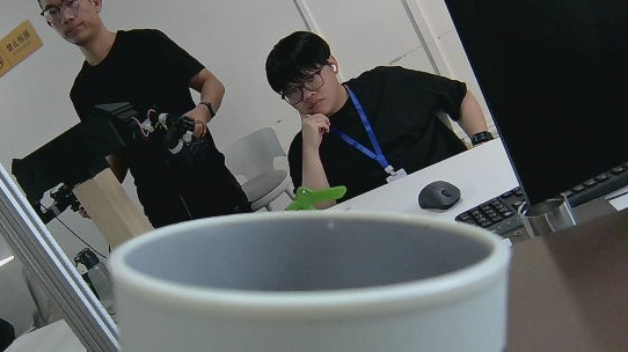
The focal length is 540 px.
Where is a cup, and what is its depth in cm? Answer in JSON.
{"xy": [312, 342], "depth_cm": 8.7}
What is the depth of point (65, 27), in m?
1.858
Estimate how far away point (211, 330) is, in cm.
8.9
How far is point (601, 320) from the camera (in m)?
0.482
